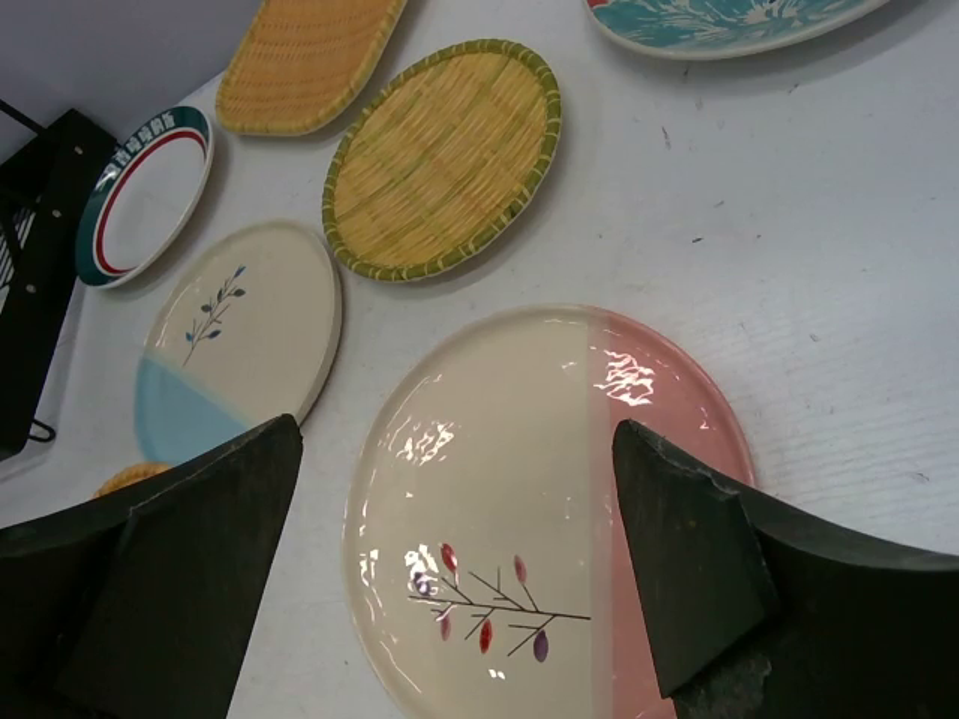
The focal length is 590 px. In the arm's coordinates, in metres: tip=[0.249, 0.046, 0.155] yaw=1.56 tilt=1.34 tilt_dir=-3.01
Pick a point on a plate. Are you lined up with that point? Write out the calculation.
Plate: at (490, 587)
Spot straight below the gripper: (618, 515)
Gap right in the image ≈ -0.063 m
Gap up in the image ≈ -0.029 m
Image right, in the arm's axes = (cos(yaw), sin(yaw)) = (cos(1.56), sin(1.56)) = (0.011, 1.000)
Image up, in the arm's axes = (-sin(yaw), cos(yaw)) = (-1.000, 0.011)
Move = gap right × image right + gap up × image up = -0.063 × (0.011, 1.000) + (-0.029) × (-1.000, 0.011) = (0.028, -0.063) m
Target = tip + move = (0.249, 0.046) + (0.028, -0.063) = (0.277, -0.017) m
Distance to move = √(0.028² + (-0.063)²) = 0.069 m
Lined up (within 0.02 m)? 0.069 ≥ 0.02, so no
